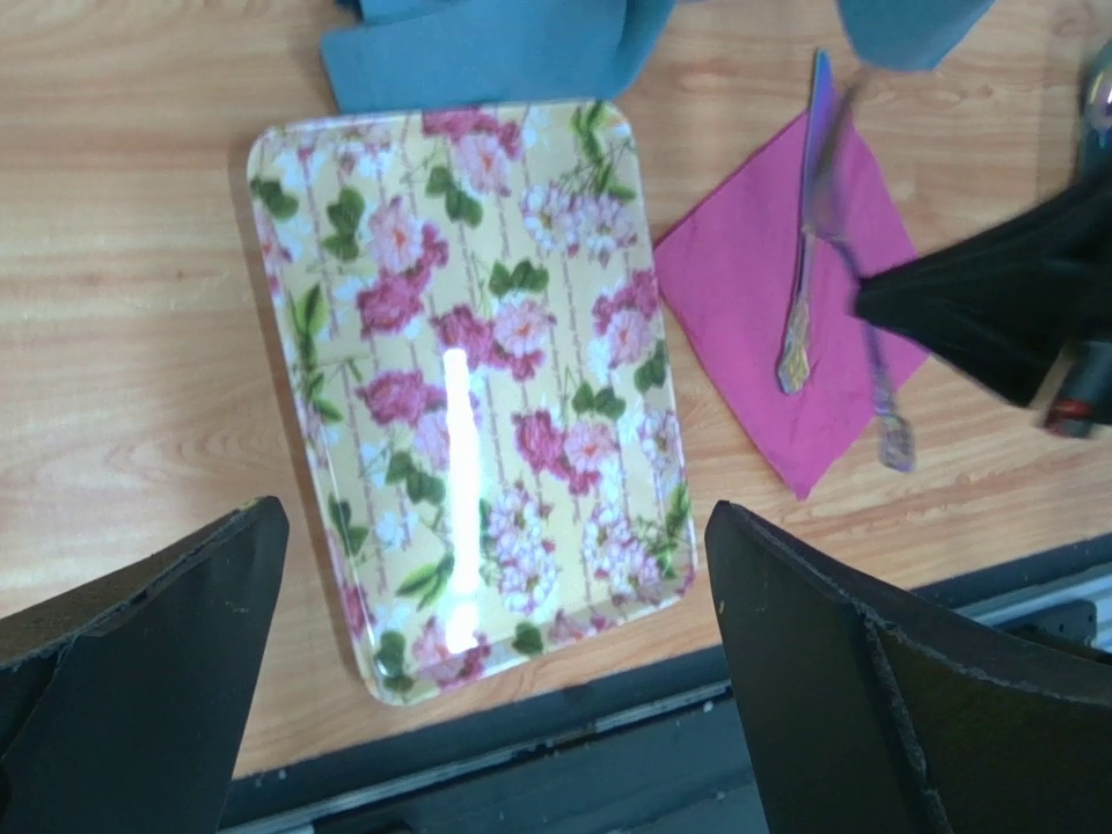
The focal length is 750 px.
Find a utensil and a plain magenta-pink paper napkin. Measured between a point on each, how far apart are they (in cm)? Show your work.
Utensil: pixel (795, 366), depth ≈ 50.3 cm
Plain magenta-pink paper napkin: pixel (728, 253), depth ≈ 47.5 cm
Offset in the image plane ≈ 8.8 cm
Depth offset = 50.3 − 47.5 = 2.8 cm
Distance = √(offset in the image plane² + depth offset²) = √(8.8² + 2.8²) = 9.2 cm
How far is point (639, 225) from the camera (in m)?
0.438
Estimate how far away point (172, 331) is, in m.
0.356
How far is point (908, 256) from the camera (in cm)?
54.1
